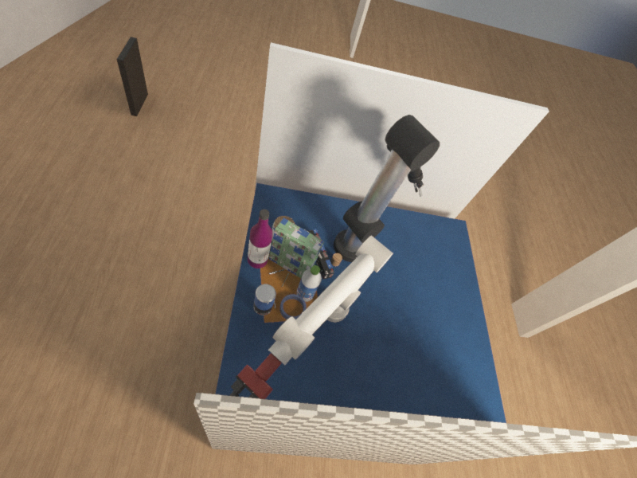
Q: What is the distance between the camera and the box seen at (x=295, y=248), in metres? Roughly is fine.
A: 1.3 m
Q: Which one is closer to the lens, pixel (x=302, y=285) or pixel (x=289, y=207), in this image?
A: Pixel (x=302, y=285)
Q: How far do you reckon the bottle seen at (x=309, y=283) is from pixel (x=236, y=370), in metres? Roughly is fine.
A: 0.4 m
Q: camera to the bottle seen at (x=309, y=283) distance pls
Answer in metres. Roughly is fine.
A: 1.3 m
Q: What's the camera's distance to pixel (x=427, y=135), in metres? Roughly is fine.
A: 1.0 m
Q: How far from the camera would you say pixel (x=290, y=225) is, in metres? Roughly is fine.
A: 1.3 m
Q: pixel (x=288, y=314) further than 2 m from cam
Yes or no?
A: No
